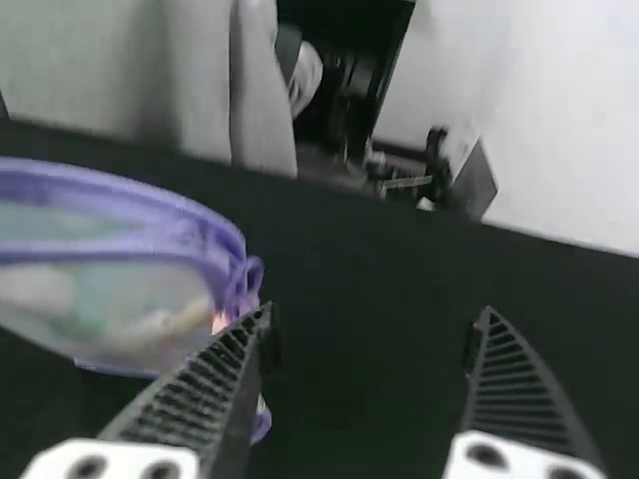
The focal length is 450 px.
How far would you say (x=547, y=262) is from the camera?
0.472 metres

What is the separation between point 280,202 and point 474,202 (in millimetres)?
991

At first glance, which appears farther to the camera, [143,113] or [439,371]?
[143,113]

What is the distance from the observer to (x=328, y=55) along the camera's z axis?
1.629m

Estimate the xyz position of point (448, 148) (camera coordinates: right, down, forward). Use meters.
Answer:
(0.451, -0.342, 1.675)

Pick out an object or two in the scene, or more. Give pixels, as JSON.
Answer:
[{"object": "pouch", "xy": [110, 270]}]

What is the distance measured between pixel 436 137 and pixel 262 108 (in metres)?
1.334

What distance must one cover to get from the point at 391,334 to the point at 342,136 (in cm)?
159.9

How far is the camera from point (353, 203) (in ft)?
1.589

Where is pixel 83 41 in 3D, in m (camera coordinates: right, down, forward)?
(-0.256, -0.208, 0.472)

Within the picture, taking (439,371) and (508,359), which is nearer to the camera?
(508,359)

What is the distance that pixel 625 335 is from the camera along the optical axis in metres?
0.423

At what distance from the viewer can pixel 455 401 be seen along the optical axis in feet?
1.128

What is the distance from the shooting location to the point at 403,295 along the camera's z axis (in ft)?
1.328

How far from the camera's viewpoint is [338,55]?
1.619m

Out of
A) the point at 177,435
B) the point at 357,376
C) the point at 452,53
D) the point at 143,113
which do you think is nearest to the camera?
the point at 177,435

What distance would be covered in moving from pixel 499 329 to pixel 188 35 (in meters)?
0.485

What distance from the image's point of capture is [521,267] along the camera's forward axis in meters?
0.460
